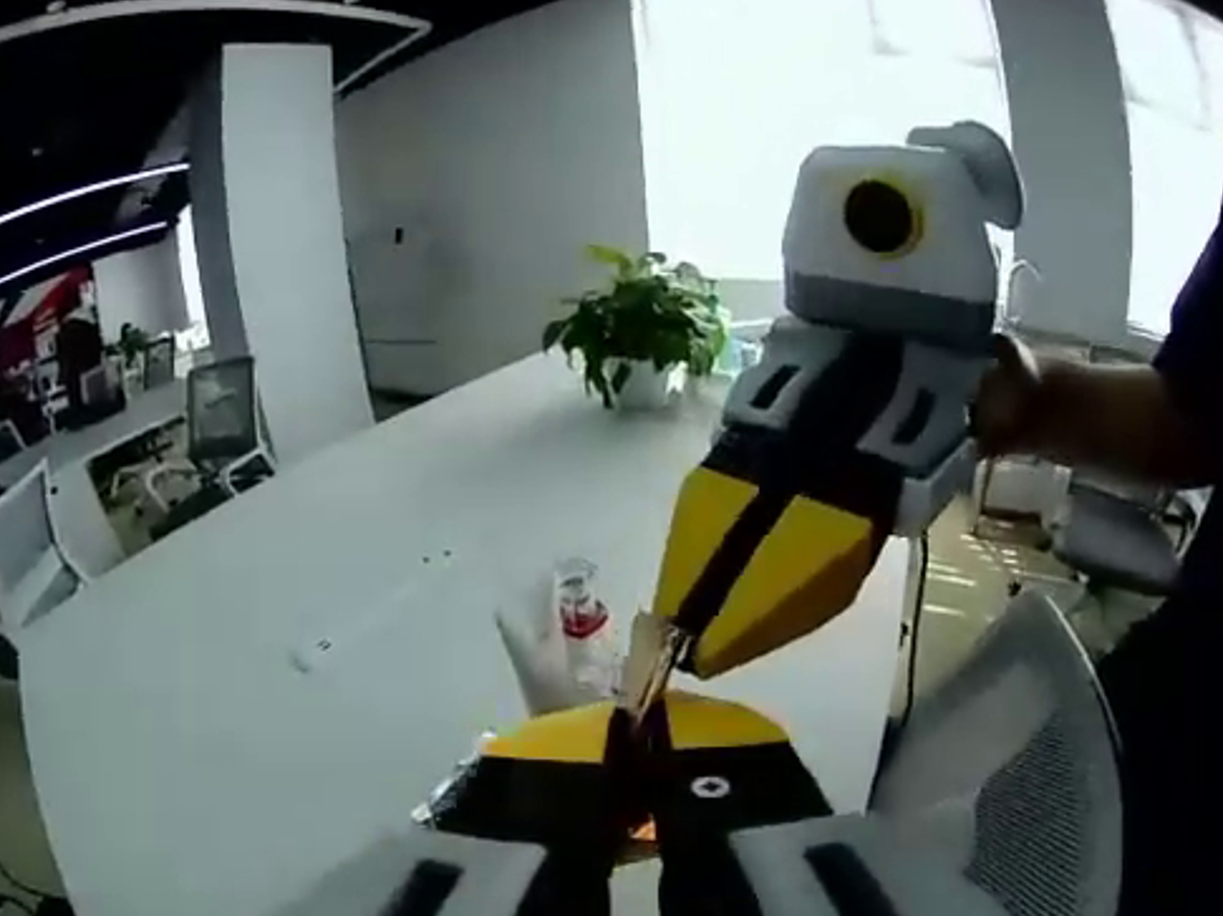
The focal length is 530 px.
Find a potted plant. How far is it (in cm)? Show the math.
Pixel: (644, 324)
Opposite edges: (578, 298), (709, 369)
Size in pixels = sqrt((709 - 578)**2 + (369 - 298)**2) = 149 px
True size ~ 32.7 cm
Depth = focal length * true size / size in pixels = 530 * 32.7 / 149 = 116.3 cm
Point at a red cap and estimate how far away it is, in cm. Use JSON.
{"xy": [586, 619], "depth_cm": 40.5}
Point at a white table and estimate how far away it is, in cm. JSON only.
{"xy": [245, 682], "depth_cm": 48.0}
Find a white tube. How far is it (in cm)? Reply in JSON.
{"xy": [528, 657], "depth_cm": 35.7}
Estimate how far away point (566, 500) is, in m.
0.841
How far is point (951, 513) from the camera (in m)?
2.040
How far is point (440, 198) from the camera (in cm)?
297.0
